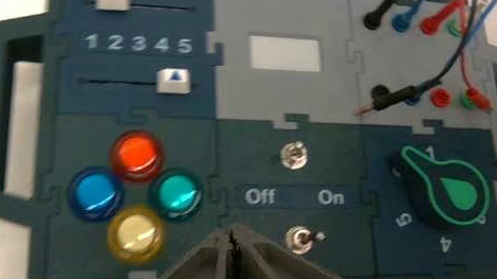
How wide does the red button seen at (136, 152) measure?
A) 26.5 centimetres
B) 6.3 centimetres
C) 3.0 centimetres
D) 12.9 centimetres
C)
What's the distance from my viewpoint to the red button seen at (136, 152)?
A) 58.1 centimetres
B) 18.4 centimetres
C) 39.6 centimetres
D) 27.0 centimetres
D)
